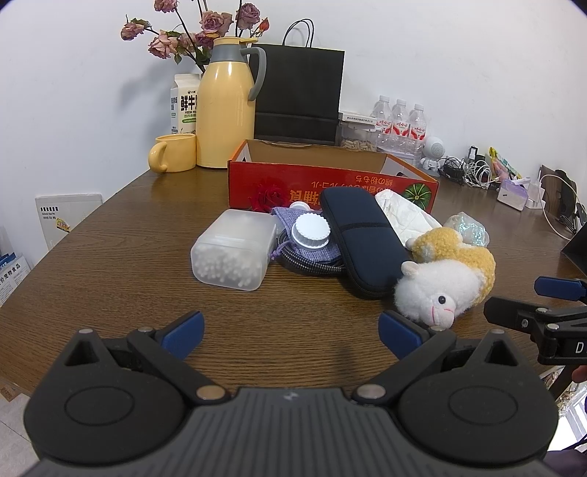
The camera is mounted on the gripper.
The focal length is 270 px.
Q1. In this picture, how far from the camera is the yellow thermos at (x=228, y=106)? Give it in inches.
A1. 21in

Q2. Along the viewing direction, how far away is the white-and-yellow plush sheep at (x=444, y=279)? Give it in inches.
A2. 8in

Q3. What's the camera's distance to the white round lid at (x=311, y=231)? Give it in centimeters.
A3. 28cm

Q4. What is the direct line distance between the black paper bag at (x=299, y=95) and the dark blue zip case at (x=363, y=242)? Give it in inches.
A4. 22in

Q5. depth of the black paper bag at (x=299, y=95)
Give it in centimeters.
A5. 66cm

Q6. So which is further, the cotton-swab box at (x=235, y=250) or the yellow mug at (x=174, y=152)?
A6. The yellow mug

